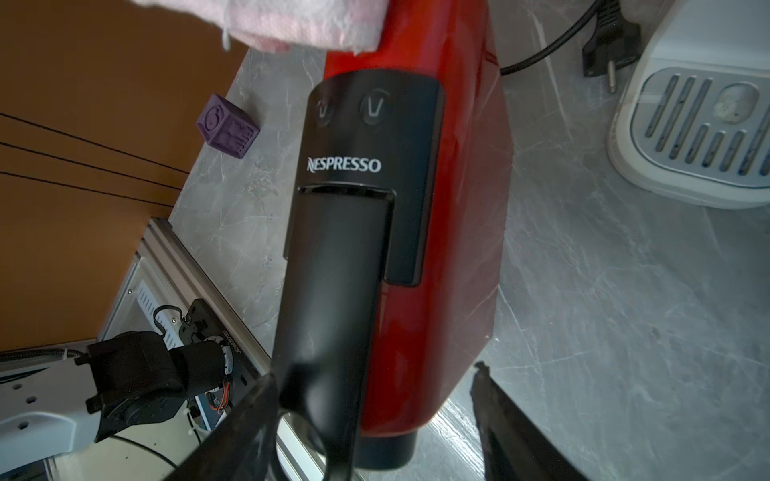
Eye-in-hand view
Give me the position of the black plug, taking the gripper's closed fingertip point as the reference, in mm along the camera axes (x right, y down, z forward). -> (191, -191, 122)
